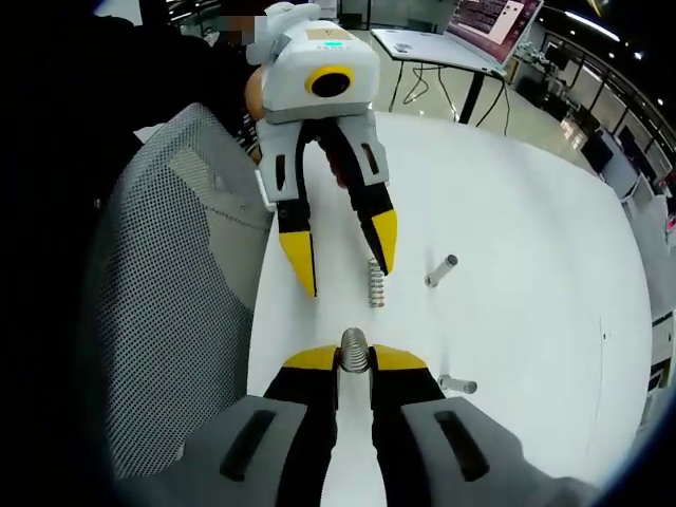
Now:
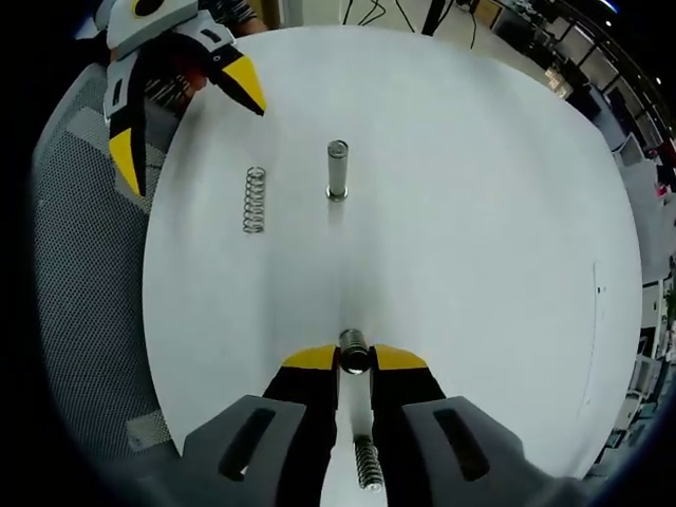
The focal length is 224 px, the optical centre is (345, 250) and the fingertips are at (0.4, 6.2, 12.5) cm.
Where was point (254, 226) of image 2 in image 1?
[377, 303]
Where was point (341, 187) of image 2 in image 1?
[438, 278]
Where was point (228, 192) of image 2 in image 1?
[354, 277]
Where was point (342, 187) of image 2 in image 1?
[438, 278]
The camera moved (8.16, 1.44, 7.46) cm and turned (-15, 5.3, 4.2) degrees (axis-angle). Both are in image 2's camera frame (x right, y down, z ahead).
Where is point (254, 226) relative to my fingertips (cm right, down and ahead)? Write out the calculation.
In image 1: (377, 303)
Lens distortion: small
With the camera's turn undone = (377, 303) rotated by (15, -5.3, -4.2) degrees = (357, 242)
Shift in x = 357 - 254 = 103 px
Pixels from centre = 357 - 345 = 12 px
Depth = (focal length * move right - pixels from centre * move ahead) / shift = (224 * 8.16 - 12 * 7.46) / 103 = (1827.84 - 89.52) / 103 = 1738.32 / 103 = 16.9 cm
Right of the camera ≈ -7.3 cm
Down from the camera ≈ -1.9 cm
Offset = (right, down, depth) - fingertips = (-7.3, -1.9, 16.9) - (0.4, 6.2, 12.5) = (-7.7, -8.1, 4.4) cm
If I closed now, would that point be between the fingertips? no
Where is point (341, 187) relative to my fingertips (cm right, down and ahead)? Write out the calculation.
In image 1: (438, 278)
Lens distortion: too large to triangulate
Depth ≈ 15.3 cm
Right of the camera = (x - centre x) * depth / focal length = (341 - 345) * 15.3 / 224 = -0.3 cm
Down from the camera = (y - centre y) * depth / focal length = (187 - 250) * 15.3 / 224 = -4.3 cm
Offset = (right, down, depth) - fingertips = (-0.3, -4.3, 15.3) - (0.4, 6.2, 12.5) = (-0.7, -10.5, 2.8) cm
If I closed now, would that point be between the fingertips? no
